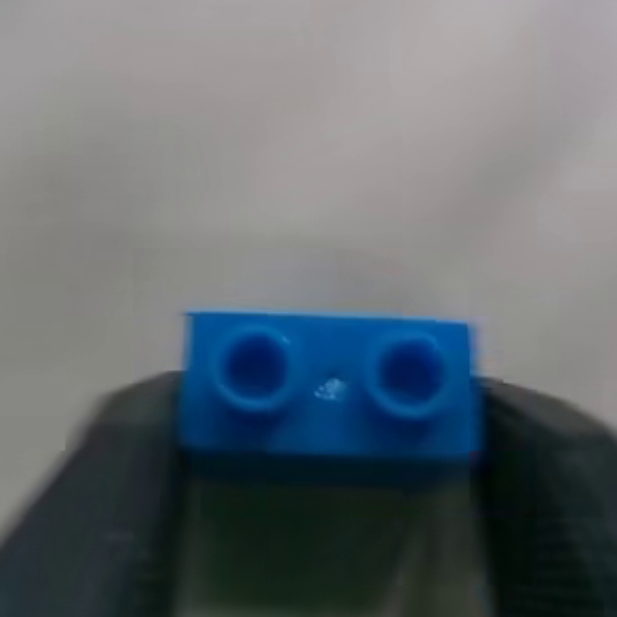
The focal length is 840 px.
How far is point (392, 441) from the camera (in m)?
0.091
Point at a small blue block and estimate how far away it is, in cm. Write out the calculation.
Position in the image: (331, 392)
Opposite edges: (182, 393), (476, 403)
Apparent span = √((476 − 182)² + (403 − 393)²) = 294 px
Actual span ≈ 3.3 cm
Depth = focal length × actual span ÷ apparent span = 840 × 3.3 ÷ 294 = 9.4 cm
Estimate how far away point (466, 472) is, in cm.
9.9
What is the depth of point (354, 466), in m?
0.096
